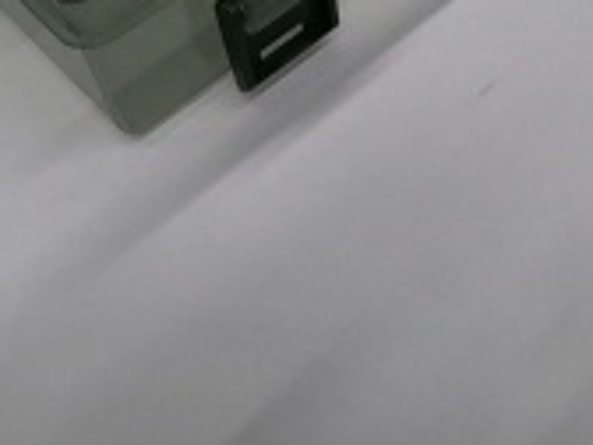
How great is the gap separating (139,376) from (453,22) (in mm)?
103

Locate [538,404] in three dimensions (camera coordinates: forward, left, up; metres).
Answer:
(0.131, -0.040, -0.030)

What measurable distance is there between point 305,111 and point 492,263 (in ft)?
0.167

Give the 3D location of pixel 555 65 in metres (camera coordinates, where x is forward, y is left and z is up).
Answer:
(0.166, -0.055, 0.034)

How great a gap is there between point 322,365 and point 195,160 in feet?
0.171

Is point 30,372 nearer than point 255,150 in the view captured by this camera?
Yes

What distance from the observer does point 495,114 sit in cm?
16.0

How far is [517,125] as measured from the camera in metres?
0.159

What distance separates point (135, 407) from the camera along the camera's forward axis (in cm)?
13.6

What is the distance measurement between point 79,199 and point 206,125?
0.031m

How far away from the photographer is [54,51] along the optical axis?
6.46 inches

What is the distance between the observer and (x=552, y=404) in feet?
0.428

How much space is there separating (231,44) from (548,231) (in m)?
0.072

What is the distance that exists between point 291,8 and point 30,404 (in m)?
0.092

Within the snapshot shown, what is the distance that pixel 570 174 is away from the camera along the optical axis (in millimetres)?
152

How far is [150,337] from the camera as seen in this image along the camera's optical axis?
0.142 metres

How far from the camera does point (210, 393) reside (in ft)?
0.446

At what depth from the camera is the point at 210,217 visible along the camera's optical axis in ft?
0.505

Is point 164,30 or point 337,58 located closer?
point 164,30

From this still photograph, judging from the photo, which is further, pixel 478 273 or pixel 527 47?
pixel 527 47

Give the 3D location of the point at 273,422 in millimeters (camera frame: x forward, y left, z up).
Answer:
(133, 4, -34)
